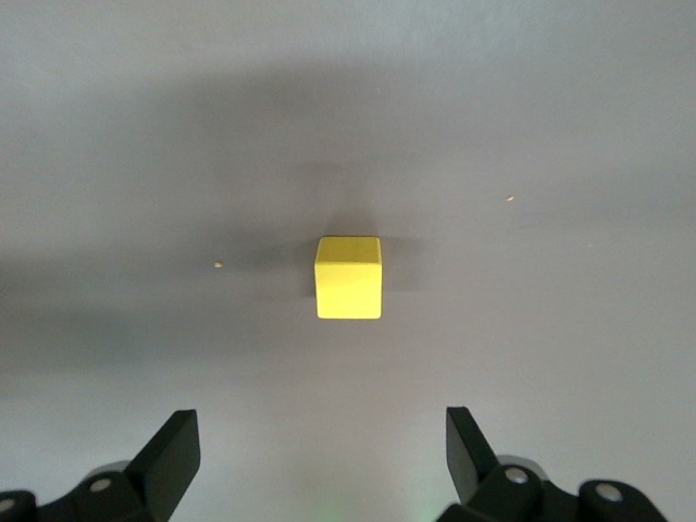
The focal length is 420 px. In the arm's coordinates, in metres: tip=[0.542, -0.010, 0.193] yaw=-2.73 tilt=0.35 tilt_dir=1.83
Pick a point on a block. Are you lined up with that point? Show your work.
Block: at (349, 280)
Where the gripper would land: (348, 224)
Gap right in the picture ≈ 0.003 m
Gap up in the picture ≈ -0.025 m
Picture right, in the arm's axes = (cos(yaw), sin(yaw)) = (cos(-2.73), sin(-2.73)) = (-0.916, -0.400)
Picture up, in the arm's axes = (-sin(yaw), cos(yaw)) = (0.400, -0.916)
Move = gap right × picture right + gap up × picture up = 0.003 × (-0.916, -0.400) + (-0.025) × (0.400, -0.916) = (-0.013, 0.022) m
Goal = tip + move = (0.542, -0.010) + (-0.013, 0.022) = (0.529, 0.012) m
Length of the move = √((-0.013)² + 0.022²) = 0.026 m
Lined up (within 0.02 m)? 0.026 ≥ 0.02, so no
